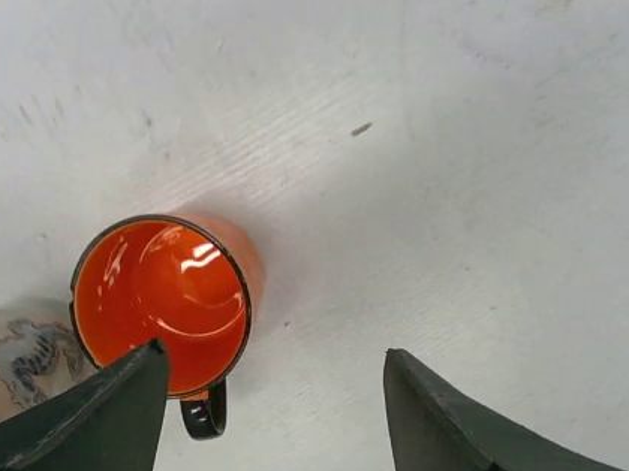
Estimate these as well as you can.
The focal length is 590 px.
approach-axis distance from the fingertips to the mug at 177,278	15 centimetres
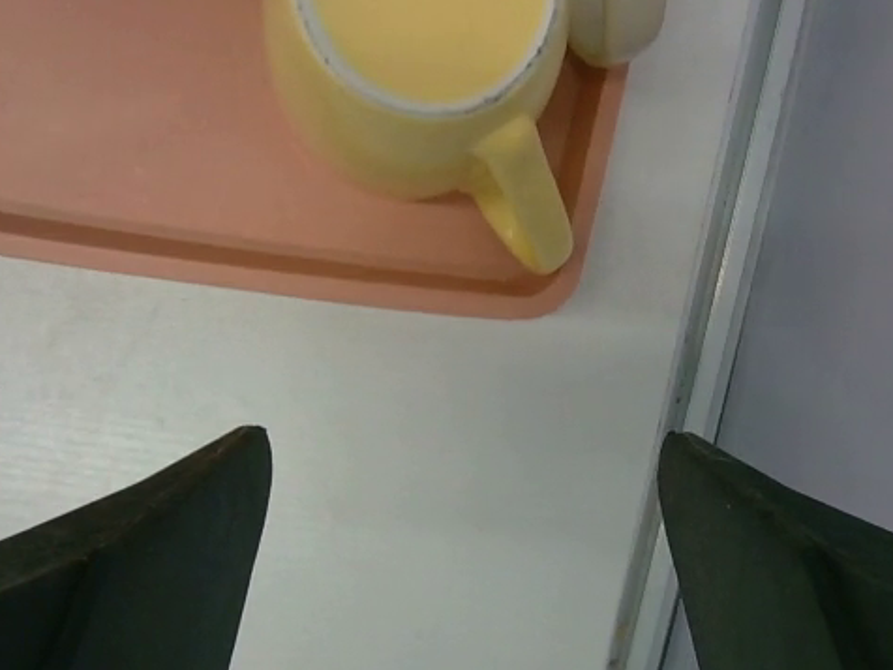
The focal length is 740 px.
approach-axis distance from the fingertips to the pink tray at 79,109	13 centimetres
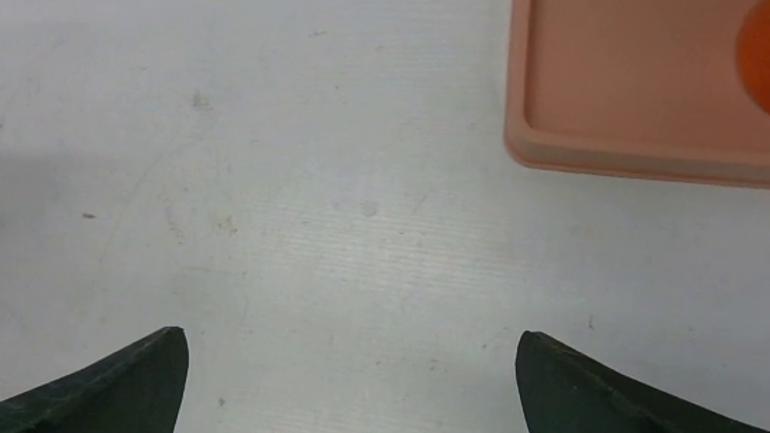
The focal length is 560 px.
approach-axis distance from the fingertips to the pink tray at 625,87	21 centimetres
